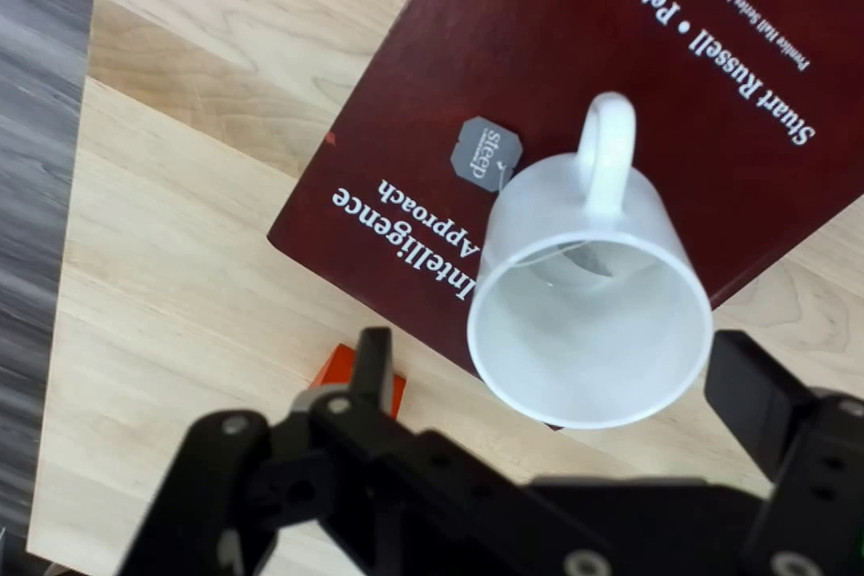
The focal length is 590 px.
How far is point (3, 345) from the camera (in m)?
1.743
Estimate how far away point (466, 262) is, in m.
0.284
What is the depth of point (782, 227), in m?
0.254
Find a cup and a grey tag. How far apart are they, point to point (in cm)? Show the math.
Cup: at (589, 321), depth ≈ 25.1 cm
Grey tag: at (486, 154), depth ≈ 25.5 cm
Gap across the image ≈ 8.4 cm
Depth gap = 25.5 - 25.1 = 0.4 cm
Straight-line distance = √(gap across the image² + depth gap²) = √(8.4² + 0.4²) = 8.4 cm
